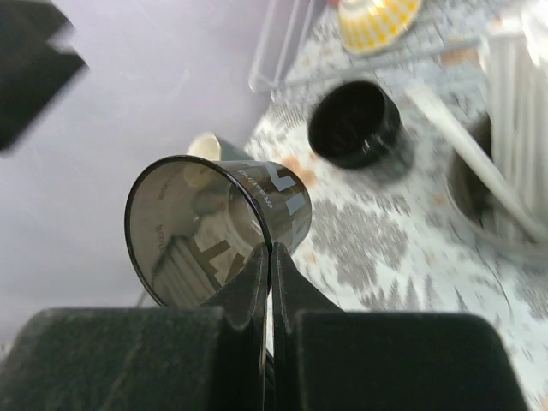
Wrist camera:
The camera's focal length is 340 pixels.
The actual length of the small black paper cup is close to 11.6 centimeters.
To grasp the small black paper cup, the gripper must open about 8.0 centimeters.
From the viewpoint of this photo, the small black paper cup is 38.4 centimeters away.
